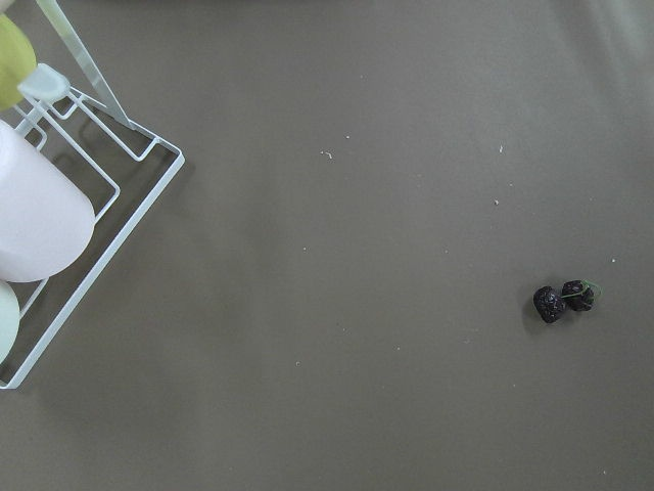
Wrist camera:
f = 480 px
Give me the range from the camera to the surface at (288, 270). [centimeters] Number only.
40

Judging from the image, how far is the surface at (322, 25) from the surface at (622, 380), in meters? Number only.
0.43

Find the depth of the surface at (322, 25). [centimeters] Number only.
48

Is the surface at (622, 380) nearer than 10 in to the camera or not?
No.

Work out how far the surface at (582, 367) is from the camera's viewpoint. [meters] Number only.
0.40

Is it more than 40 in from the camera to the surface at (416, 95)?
No.

